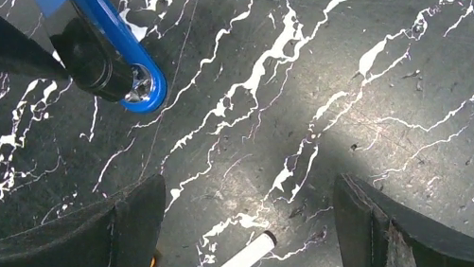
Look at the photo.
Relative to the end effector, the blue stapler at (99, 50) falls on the left.
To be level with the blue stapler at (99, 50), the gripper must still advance 100 millimetres.
